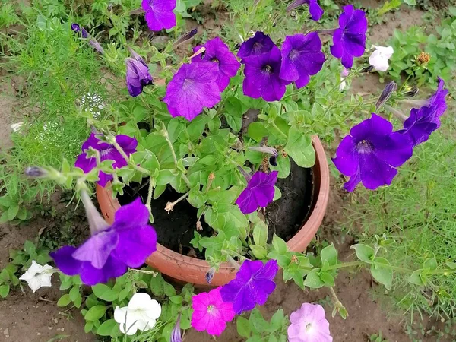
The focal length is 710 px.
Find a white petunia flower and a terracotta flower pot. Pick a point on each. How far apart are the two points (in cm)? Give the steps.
White petunia flower: at (137, 314), depth ~ 93.2 cm
Terracotta flower pot: at (226, 270), depth ~ 94.3 cm
Offset across the image ~ 12.9 cm
Depth offset = 94.3 - 93.2 = 1.1 cm
Straight-line distance = sqrt(offset across the image**2 + depth offset**2) = sqrt(12.9**2 + 1.1**2) = 12.9 cm
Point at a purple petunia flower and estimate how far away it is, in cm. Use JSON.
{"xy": [109, 244], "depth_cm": 67.0}
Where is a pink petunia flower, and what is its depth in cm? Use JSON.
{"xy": [211, 312], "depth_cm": 93.9}
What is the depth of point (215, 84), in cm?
83.6
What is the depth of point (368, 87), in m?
1.362
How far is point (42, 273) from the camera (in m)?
0.987
